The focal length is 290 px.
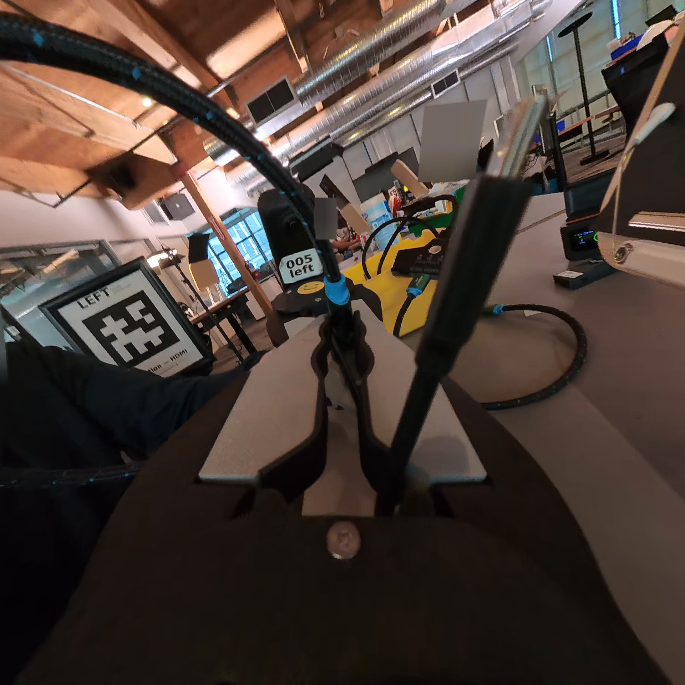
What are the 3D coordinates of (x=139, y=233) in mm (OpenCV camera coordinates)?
(-3361, -1797, 4754)

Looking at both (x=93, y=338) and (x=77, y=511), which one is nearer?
(x=77, y=511)

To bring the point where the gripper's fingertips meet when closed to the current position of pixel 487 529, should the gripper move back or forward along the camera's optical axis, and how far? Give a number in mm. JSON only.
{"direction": "back", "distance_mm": 98}

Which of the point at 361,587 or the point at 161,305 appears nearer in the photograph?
the point at 361,587

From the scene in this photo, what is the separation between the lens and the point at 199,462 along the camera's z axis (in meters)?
0.07

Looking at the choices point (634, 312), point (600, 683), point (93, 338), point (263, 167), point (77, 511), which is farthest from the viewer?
point (93, 338)

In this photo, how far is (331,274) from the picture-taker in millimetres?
120

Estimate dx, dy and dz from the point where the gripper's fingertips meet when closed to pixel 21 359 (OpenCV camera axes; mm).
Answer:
(-396, 35, 202)

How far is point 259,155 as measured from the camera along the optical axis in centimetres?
7.6

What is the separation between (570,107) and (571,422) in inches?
272.50

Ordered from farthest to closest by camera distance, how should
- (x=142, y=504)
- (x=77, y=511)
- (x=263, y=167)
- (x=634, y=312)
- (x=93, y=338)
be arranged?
(x=93, y=338) → (x=77, y=511) → (x=634, y=312) → (x=263, y=167) → (x=142, y=504)

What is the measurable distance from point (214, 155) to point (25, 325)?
3.23 metres

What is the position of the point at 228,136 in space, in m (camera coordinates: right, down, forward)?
(-0.028, -0.051, 0.071)

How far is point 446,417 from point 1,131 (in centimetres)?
494.5

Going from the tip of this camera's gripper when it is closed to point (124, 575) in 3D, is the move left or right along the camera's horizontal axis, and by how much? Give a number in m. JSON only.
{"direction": "left", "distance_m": 0.036}

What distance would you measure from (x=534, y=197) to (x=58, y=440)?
114.8cm

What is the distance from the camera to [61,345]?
129.96 inches

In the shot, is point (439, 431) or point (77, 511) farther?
point (77, 511)

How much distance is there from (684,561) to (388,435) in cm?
15.3

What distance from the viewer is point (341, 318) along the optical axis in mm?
137

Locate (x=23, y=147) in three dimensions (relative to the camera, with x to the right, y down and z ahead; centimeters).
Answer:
(-353.9, -216.9, 319.1)

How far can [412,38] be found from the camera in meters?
3.72

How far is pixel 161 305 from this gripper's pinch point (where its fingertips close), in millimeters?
739

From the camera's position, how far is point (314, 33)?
386.7 cm

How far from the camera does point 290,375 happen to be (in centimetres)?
9.3

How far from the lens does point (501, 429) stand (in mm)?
75

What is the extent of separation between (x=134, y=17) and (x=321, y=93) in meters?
2.29
